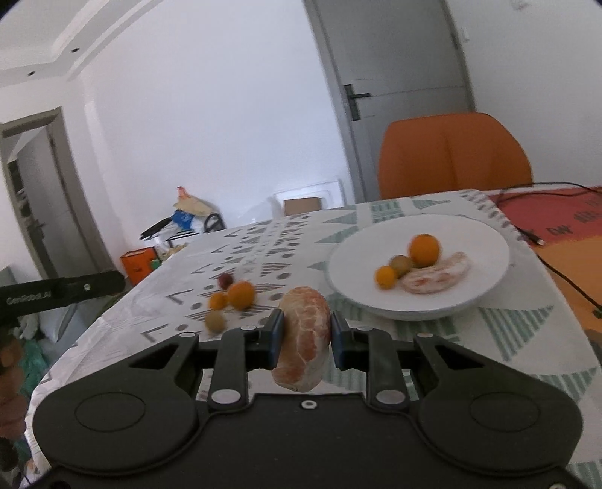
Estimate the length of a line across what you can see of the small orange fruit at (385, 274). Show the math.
True size ≈ 2.5 cm
Opposite edges: (385, 266), (385, 289)
Size in pixels = 289 − 266 = 23 px
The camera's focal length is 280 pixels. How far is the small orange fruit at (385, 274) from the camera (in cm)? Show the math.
Distance from the camera = focal length × true size ÷ size in pixels = 280 × 2.5 ÷ 23 = 30.4 cm
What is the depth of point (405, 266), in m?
0.300
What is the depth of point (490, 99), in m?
1.130
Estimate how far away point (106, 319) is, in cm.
40.0
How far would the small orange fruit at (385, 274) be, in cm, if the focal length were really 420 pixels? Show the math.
Distance from the camera = focal length × true size ÷ size in pixels = 420 × 2.5 ÷ 23 = 45.7 cm
